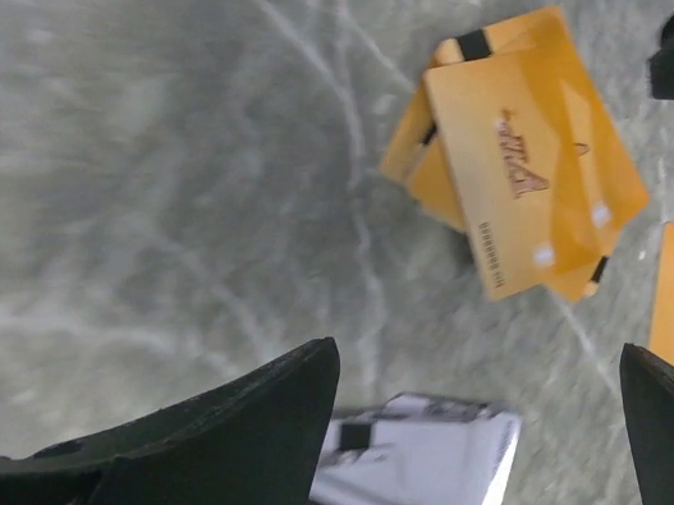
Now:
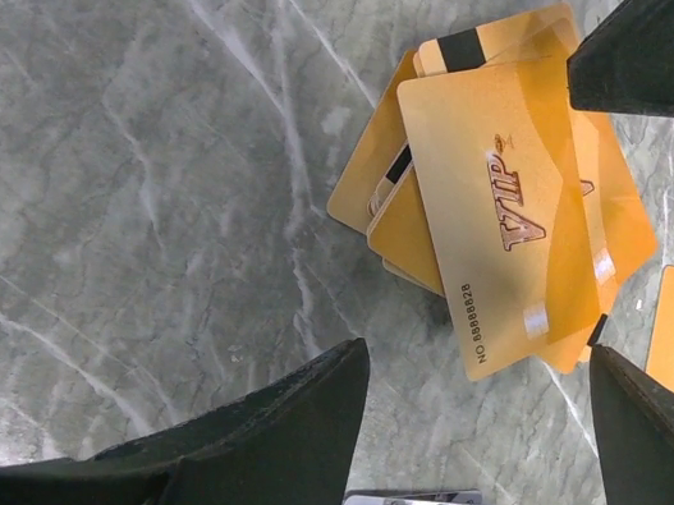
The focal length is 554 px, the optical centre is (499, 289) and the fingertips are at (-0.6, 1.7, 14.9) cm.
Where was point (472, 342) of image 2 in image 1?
[490, 269]
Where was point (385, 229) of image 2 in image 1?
[420, 180]
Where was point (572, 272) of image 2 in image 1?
[572, 217]
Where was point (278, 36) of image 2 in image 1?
[341, 45]
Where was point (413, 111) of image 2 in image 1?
[438, 91]
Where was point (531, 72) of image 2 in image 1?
[529, 58]
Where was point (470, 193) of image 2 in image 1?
[483, 153]
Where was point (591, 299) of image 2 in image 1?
[590, 240]
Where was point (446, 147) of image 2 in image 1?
[464, 117]
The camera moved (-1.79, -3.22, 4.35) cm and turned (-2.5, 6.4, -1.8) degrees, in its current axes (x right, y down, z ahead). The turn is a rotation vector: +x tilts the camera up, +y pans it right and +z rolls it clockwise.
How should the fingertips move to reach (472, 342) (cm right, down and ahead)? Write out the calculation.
Match in image 1: (490, 269)
Lens distortion: small
Corrected for the turn = (490, 269) rotated by (2.5, -6.4, 1.8) degrees = (429, 243)
Parallax in y = 243 - 342 = -99 px
Pixels from centre = 243 - 289 = -46 px
Depth = (focal length * move down - pixels from centre * move ahead) / parallax = (554 * (-3.22) - (-46) * 4.35) / (-99) = (-1783.88 - (-200.1)) / (-99) = -1583.78 / (-99) = 16.0 cm
Right of the camera = (x - centre x) * depth / focal length = (472 - 499) * 16.0 / 554 = -0.8 cm
Down from the camera = (y - centre y) * depth / focal length = (342 - 289) * 16.0 / 554 = 1.5 cm
Offset = (right, down, depth) - fingertips = (-0.8, 1.5, 16.0) - (-0.6, 1.7, 14.9) = (-0.2, -0.2, 1.1) cm
Between the fingers? maybe
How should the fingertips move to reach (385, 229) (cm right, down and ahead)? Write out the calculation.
Match in image 1: (420, 180)
Lens distortion: small
Corrected for the turn = (420, 180) rotated by (2.5, -6.4, 1.8) degrees = (358, 148)
Parallax in y = 148 - 229 = -81 px
Pixels from centre = 148 - 289 = -141 px
Depth = (focal length * move down - pixels from centre * move ahead) / parallax = (554 * (-3.22) - (-141) * 4.35) / (-81) = (-1783.88 - (-613.35)) / (-81) = -1170.53 / (-81) = 14.5 cm
Right of the camera = (x - centre x) * depth / focal length = (385 - 499) * 14.5 / 554 = -3.0 cm
Down from the camera = (y - centre y) * depth / focal length = (229 - 289) * 14.5 / 554 = -1.6 cm
Offset = (right, down, depth) - fingertips = (-3.0, -1.6, 14.5) - (-0.6, 1.7, 14.9) = (-2.4, -3.3, -0.4) cm
Between the fingers? no
